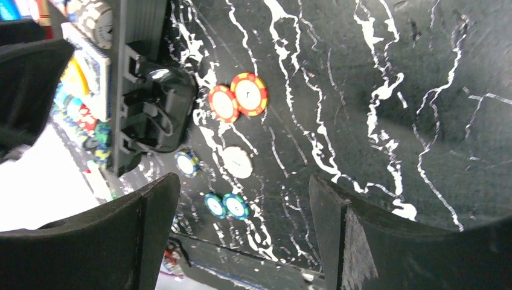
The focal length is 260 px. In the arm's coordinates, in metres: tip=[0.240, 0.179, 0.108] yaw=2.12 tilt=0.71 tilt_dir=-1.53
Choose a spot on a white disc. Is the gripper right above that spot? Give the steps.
White disc: pixel (237, 162)
Where the gripper would land: (314, 120)
Error right in the picture: about -0.083 m
Error up in the picture: about -0.074 m
Picture right, in the arm's axes = (cos(yaw), sin(yaw)) = (cos(2.12), sin(2.12)) = (-0.522, 0.853)
Picture up, in the arm's axes = (-sin(yaw), cos(yaw)) = (-0.853, -0.522)
Move = error right * picture right + error up * picture up = -0.083 * (-0.522, 0.853) + (-0.074) * (-0.853, -0.522) = (0.106, -0.032) m
Goal = tip + move = (0.240, 0.179) + (0.106, -0.032) = (0.346, 0.147) m
Distance to move = sqrt(0.106^2 + (-0.032)^2) = 0.111 m
Lined up (within 0.02 m)? 0.111 >= 0.02, so no
